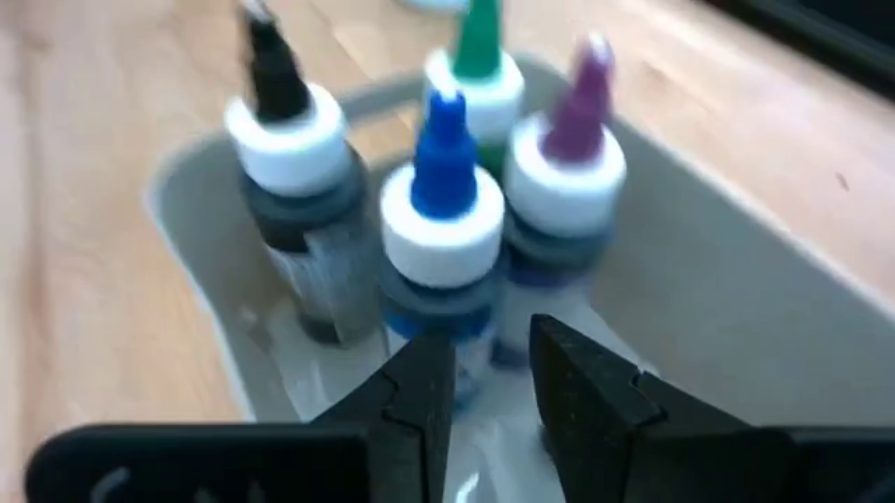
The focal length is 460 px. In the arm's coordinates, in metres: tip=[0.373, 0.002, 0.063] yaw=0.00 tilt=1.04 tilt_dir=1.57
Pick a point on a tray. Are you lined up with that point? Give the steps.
Tray: at (722, 306)
Going straight down, the gripper lands at: (478, 427)
Offset right in the picture ≈ 0.072 m
Offset up in the picture ≈ 0.020 m
Picture right, in the arm's axes = (cos(yaw), sin(yaw)) = (cos(0.00), sin(0.00)) = (1.000, 0.000)
Picture up, in the arm's axes = (-sin(yaw), cos(yaw)) = (0.000, 1.000)
Move = offset right × picture right + offset up × picture up = 0.072 × (1.000, 0.000) + 0.020 × (0.000, 1.000) = (0.072, 0.020) m
Target = tip + move = (0.373, 0.002) + (0.072, 0.020) = (0.445, 0.022) m
Distance to move = √(0.072² + 0.020²) = 0.075 m
Lined up (within 0.02 m)? 0.075 ≥ 0.02, so no
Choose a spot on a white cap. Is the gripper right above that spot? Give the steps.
White cap: at (442, 252)
Going straight down, the gripper lands at: (478, 427)
Offset right in the picture ≈ -0.012 m
Offset up in the picture ≈ 0.007 m
Picture right, in the arm's axes = (cos(yaw), sin(yaw)) = (cos(0.00), sin(0.00)) = (1.000, 0.000)
Picture up, in the arm's axes = (-sin(yaw), cos(yaw)) = (0.000, 1.000)
Move = offset right × picture right + offset up × picture up = -0.012 × (1.000, 0.000) + 0.007 × (0.000, 1.000) = (-0.012, 0.007) m
Target = tip + move = (0.373, 0.002) + (-0.012, 0.007) = (0.361, 0.009) m
Distance to move = √((-0.012)² + 0.007²) = 0.014 m
Lined up (within 0.02 m)? 0.014 < 0.02, so yes
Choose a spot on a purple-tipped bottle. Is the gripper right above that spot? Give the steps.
Purple-tipped bottle: at (564, 179)
Going straight down, the gripper lands at: (478, 427)
Offset right in the picture ≈ 0.015 m
Offset up in the picture ≈ 0.024 m
Picture right, in the arm's axes = (cos(yaw), sin(yaw)) = (cos(0.00), sin(0.00)) = (1.000, 0.000)
Picture up, in the arm's axes = (-sin(yaw), cos(yaw)) = (0.000, 1.000)
Move = offset right × picture right + offset up × picture up = 0.015 × (1.000, 0.000) + 0.024 × (0.000, 1.000) = (0.015, 0.024) m
Target = tip + move = (0.373, 0.002) + (0.015, 0.024) = (0.388, 0.026) m
Distance to move = √(0.015² + 0.024²) = 0.028 m
Lined up (within 0.02 m)? 0.028 ≥ 0.02, so no
